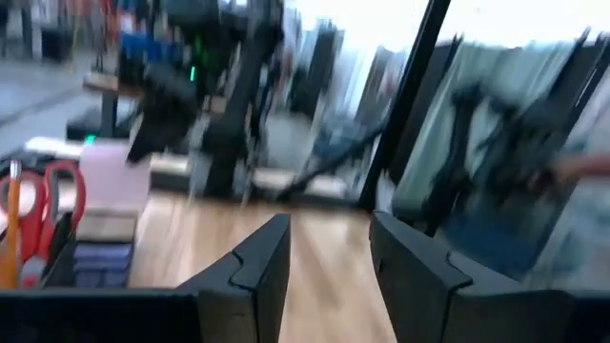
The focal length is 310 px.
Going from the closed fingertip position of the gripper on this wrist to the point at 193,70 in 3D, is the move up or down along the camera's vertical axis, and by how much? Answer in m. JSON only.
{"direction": "up", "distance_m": 0.163}

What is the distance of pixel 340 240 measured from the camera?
64.2 cm

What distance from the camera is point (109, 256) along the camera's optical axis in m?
0.376

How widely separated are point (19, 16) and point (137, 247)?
19.687 feet

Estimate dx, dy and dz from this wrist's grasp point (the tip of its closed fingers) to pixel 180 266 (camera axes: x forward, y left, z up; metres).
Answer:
(0.338, 0.194, -0.115)

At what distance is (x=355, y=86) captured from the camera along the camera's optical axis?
3.754 meters

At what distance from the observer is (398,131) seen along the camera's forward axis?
2.320 feet

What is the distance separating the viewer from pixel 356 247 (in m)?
0.634

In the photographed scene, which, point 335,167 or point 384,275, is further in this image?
point 335,167

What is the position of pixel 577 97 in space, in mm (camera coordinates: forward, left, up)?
(1932, -1710, 484)

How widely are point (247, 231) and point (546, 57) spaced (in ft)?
8.445

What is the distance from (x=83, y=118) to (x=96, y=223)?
1.988 metres

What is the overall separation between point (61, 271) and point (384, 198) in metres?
0.612

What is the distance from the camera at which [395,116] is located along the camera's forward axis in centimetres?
69.5

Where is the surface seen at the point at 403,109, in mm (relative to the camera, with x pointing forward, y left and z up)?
(689, -216, 146)

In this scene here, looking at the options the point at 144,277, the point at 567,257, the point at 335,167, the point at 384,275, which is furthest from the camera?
the point at 567,257

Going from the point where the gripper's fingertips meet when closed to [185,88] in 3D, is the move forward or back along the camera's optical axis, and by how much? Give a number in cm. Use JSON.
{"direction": "forward", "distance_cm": 31.2}

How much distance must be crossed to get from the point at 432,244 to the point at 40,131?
145.17 inches

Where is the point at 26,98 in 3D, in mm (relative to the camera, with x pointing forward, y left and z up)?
(3419, 3143, 846)

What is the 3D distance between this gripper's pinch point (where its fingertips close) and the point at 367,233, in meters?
0.617

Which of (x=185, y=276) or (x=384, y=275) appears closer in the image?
(x=384, y=275)

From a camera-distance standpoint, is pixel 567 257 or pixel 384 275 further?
pixel 567 257

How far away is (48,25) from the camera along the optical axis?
180.24 inches

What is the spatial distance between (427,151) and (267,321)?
3166 millimetres

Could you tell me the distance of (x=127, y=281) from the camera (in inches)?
15.25

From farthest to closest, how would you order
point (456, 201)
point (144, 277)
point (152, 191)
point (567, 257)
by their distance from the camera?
point (567, 257), point (456, 201), point (152, 191), point (144, 277)

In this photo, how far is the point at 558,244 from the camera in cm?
184.1
